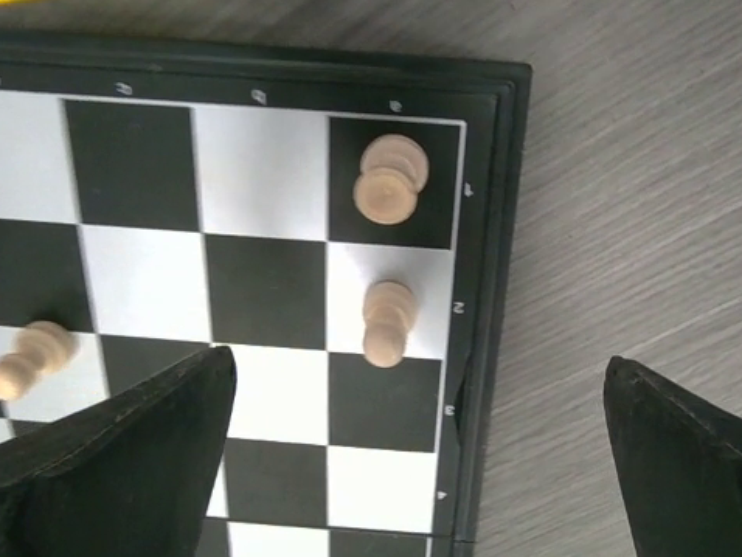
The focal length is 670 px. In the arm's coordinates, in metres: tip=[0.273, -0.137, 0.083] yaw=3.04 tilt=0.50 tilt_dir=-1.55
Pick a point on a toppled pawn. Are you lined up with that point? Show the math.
Toppled pawn: pixel (393, 160)
Where the gripper would land: (428, 289)
Error right in the picture ≈ -0.007 m
Error up in the picture ≈ 0.040 m
Picture right, in the arm's axes = (cos(yaw), sin(yaw)) = (cos(3.04), sin(3.04)) = (-0.995, 0.101)
Picture up, in the arm's axes = (-sin(yaw), cos(yaw)) = (-0.101, -0.995)
Move = error right × picture right + error up × picture up = -0.007 × (-0.995, 0.101) + 0.040 × (-0.101, -0.995) = (0.003, -0.041) m
New position = tip + move = (0.273, -0.137) + (0.003, -0.041) = (0.276, -0.178) m
Distance to move = √(0.003² + (-0.041)²) = 0.041 m
Lined up (within 0.02 m)? 0.041 ≥ 0.02, so no
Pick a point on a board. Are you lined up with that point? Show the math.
Board: pixel (92, 183)
Where the gripper would land: (428, 289)
Error right in the picture ≈ -0.093 m
Error up in the picture ≈ 0.030 m
Picture right, in the arm's axes = (cos(yaw), sin(yaw)) = (cos(3.04), sin(3.04)) = (-0.995, 0.101)
Picture up, in the arm's axes = (-sin(yaw), cos(yaw)) = (-0.101, -0.995)
Move = error right × picture right + error up × picture up = -0.093 × (-0.995, 0.101) + 0.030 × (-0.101, -0.995) = (0.090, -0.039) m
New position = tip + move = (0.273, -0.137) + (0.090, -0.039) = (0.363, -0.176) m
Distance to move = √(0.090² + (-0.039)²) = 0.098 m
Lined up (within 0.02 m)? 0.098 ≥ 0.02, so no
